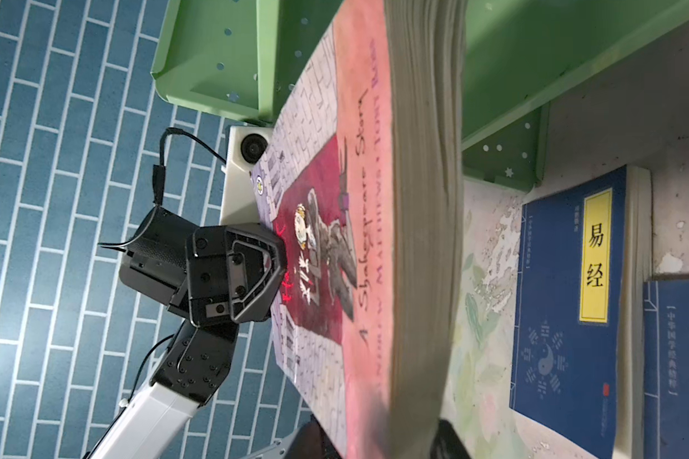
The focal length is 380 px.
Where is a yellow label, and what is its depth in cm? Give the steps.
Location: (598, 203)
Endpoints: (594, 322), (597, 192)
Span in pixels = sqrt((597 - 594)**2 + (322 - 192)**2) = 130 px
Real span ~ 9.1 cm
Distance from the camera = focal length * real span / span in pixels = 380 * 9.1 / 130 = 26.6 cm
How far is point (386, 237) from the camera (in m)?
0.087
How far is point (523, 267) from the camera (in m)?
0.367
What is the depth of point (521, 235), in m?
0.379
